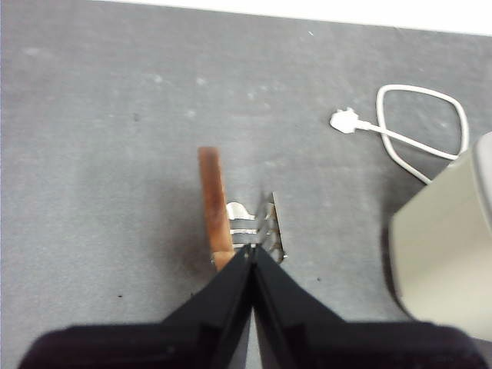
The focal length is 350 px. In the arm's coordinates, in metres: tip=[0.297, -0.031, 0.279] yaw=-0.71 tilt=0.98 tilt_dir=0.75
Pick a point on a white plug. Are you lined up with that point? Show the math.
White plug: at (344, 121)
Where the gripper would land, going straight down: (207, 363)
Offset right in the image ≈ 0.183 m
Offset up in the image ≈ 0.336 m
Image right, in the arm's axes = (cos(yaw), sin(yaw)) = (cos(-0.71), sin(-0.71)) = (0.758, -0.652)
Image up, in the arm's axes = (-sin(yaw), cos(yaw)) = (0.652, 0.758)
Move = offset right × image right + offset up × image up = 0.183 × (0.758, -0.652) + 0.336 × (0.652, 0.758) = (0.358, 0.135) m
New position = tip + move = (0.297, -0.031) + (0.358, 0.135) = (0.655, 0.104) m
Length of the move = √(0.358² + 0.135²) = 0.383 m
Lined up (within 0.02 m)? 0.383 ≥ 0.02, so no
